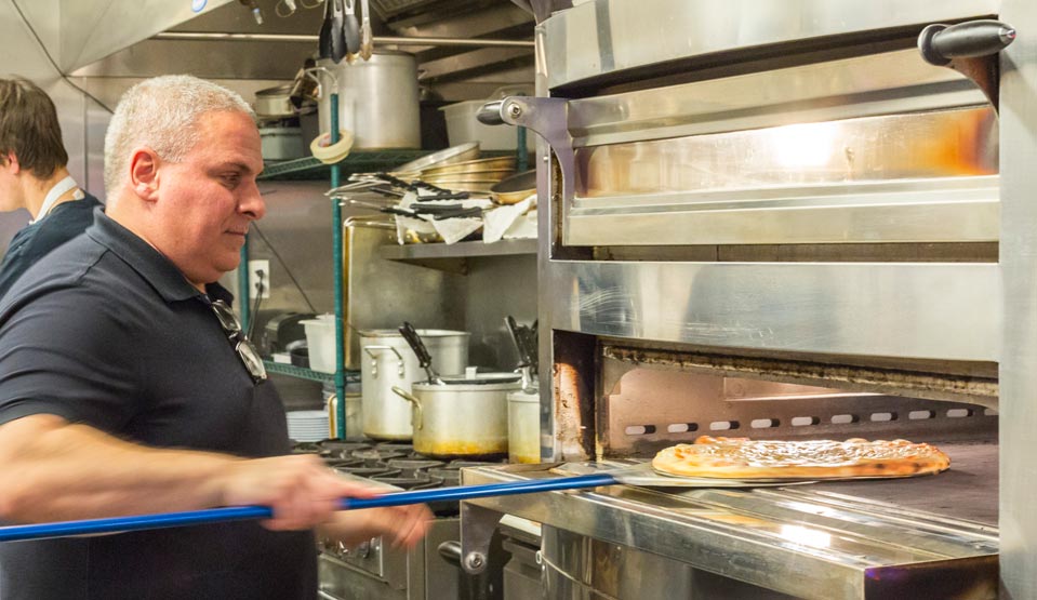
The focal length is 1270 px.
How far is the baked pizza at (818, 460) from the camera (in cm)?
167.3
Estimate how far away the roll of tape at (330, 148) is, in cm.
390.4
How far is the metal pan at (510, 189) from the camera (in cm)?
347.5
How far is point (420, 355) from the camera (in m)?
3.441
